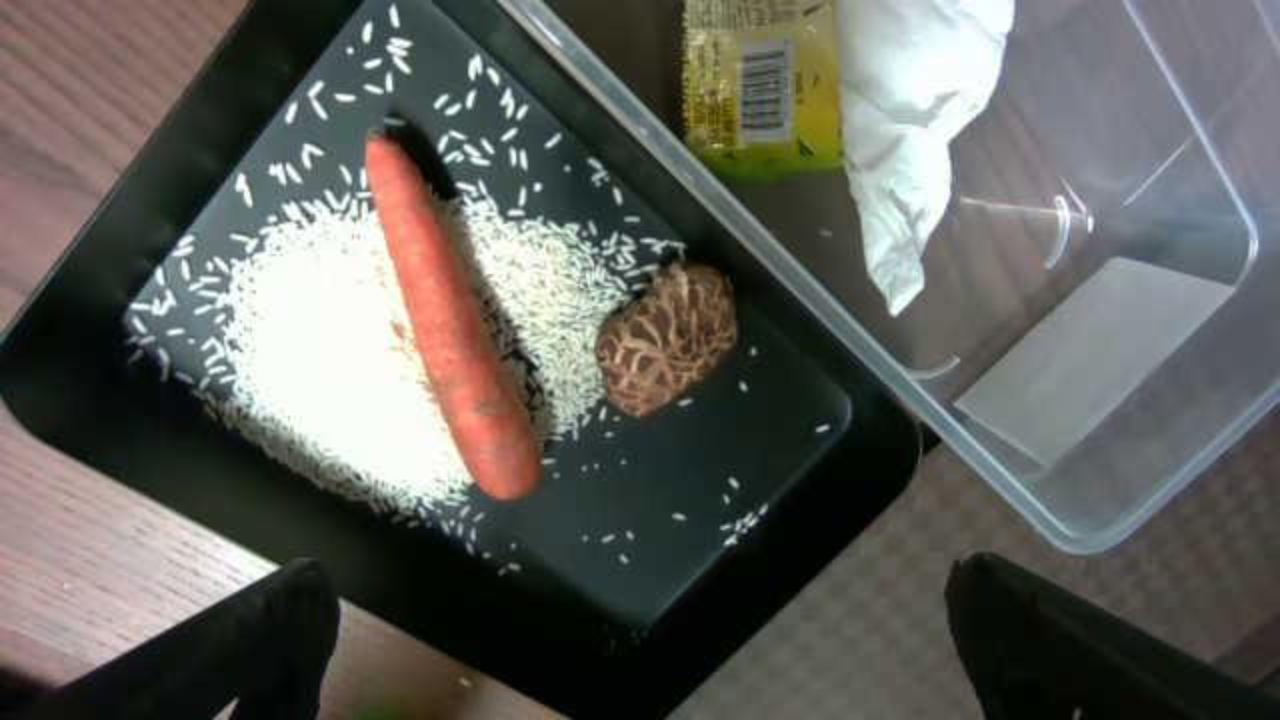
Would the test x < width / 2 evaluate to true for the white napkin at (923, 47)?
no
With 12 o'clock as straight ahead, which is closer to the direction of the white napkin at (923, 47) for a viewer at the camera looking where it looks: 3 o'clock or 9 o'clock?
3 o'clock
